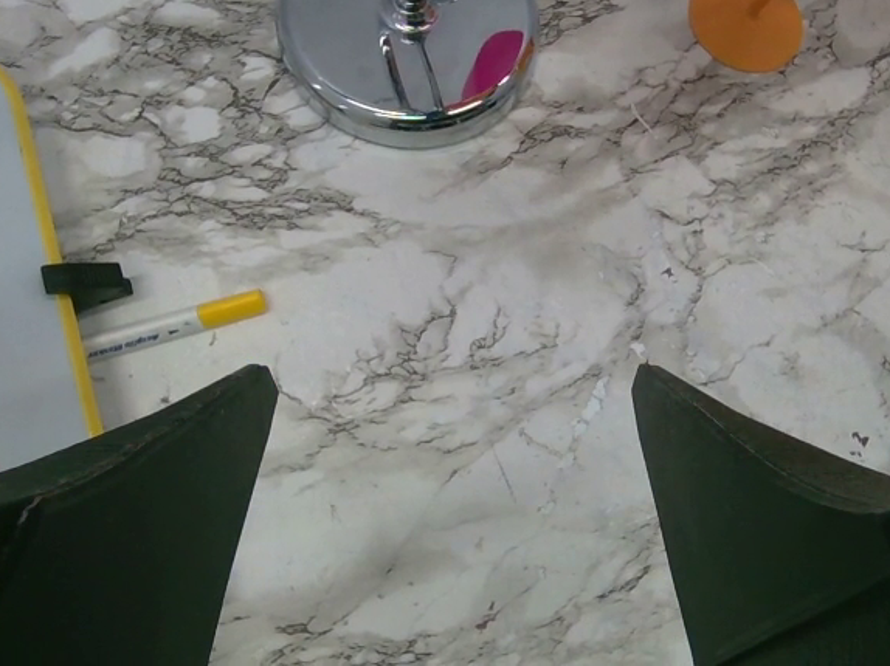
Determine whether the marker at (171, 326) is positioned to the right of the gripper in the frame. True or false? False.
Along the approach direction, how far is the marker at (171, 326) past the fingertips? About 0.097 meters, forward only.
